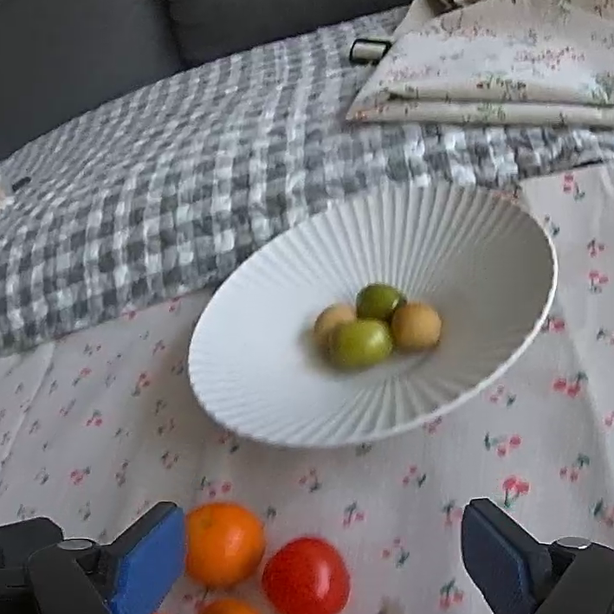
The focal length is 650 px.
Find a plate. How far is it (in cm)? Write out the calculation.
Location: (461, 249)
Endpoints: (202, 405), (544, 230)
Apparent size = √((544 - 202)² + (405 - 230)²) = 384 px
True size ≈ 21.0 cm
Depth = focal length × true size / apparent size = 650 × 21.0 / 384 = 35.5 cm
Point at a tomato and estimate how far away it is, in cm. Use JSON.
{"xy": [307, 582], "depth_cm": 26.0}
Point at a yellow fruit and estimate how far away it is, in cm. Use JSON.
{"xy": [417, 324], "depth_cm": 34.9}
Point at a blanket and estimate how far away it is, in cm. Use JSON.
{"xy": [162, 187], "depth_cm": 53.2}
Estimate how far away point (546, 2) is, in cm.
51.0
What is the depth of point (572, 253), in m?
0.38
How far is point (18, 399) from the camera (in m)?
0.50
